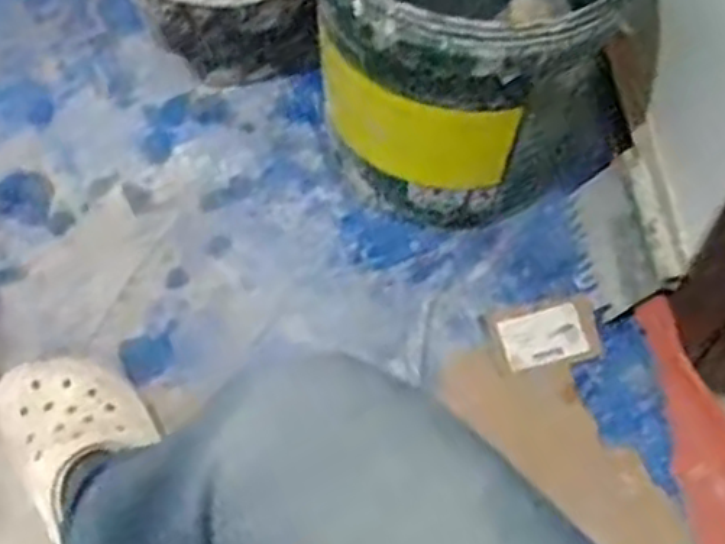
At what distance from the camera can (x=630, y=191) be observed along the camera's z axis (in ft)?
3.148

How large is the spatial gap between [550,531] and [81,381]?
55.2 centimetres

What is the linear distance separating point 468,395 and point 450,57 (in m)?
0.340

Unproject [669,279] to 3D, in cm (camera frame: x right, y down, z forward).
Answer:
(29.9, 0.7, 91.0)

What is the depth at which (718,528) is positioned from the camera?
87.9 cm

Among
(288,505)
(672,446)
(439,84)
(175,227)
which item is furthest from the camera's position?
(175,227)

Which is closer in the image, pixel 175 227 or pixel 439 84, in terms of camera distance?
pixel 439 84

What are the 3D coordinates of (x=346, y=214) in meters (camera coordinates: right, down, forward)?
(-0.016, -0.064, 1.032)

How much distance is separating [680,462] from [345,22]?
514 millimetres

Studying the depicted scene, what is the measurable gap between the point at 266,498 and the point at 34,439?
470 mm

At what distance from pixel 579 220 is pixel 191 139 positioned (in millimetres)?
433

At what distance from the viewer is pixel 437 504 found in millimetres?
410

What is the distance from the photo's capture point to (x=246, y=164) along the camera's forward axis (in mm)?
1026

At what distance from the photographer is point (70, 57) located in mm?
1130

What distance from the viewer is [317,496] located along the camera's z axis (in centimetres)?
40.9

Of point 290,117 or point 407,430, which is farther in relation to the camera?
point 290,117

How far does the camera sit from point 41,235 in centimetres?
99.1

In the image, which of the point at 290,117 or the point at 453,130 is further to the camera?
the point at 290,117

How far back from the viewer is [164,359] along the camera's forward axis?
945 millimetres

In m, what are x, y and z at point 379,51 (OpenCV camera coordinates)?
(0.015, -0.186, 0.778)

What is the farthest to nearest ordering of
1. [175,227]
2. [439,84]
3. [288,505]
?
[175,227], [439,84], [288,505]

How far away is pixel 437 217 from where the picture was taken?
993 mm

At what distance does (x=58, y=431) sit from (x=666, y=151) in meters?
0.634
